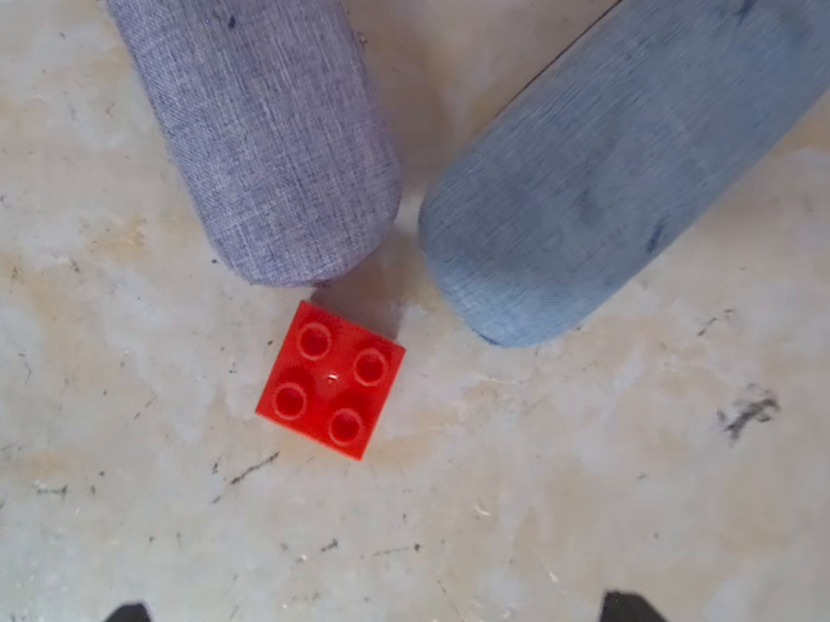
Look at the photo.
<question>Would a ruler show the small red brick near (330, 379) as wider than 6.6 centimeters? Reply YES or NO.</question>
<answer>NO.</answer>
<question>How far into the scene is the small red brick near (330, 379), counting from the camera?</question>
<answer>17.2 centimeters.</answer>
